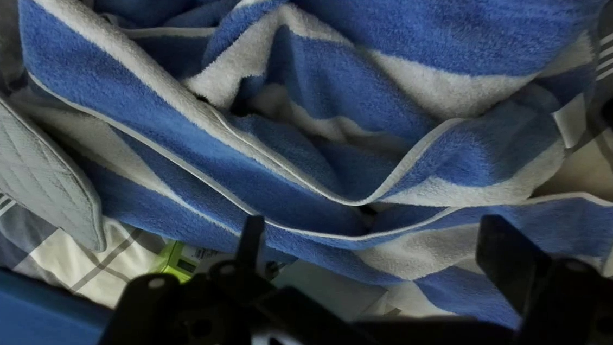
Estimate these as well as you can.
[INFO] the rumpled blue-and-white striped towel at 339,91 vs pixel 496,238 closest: pixel 496,238
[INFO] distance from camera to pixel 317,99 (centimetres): 35
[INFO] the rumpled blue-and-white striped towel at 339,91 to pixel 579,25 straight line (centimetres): 17
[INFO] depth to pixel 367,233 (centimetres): 37
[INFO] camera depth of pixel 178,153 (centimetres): 39
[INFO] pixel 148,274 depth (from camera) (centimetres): 11
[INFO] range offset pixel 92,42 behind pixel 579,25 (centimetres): 7
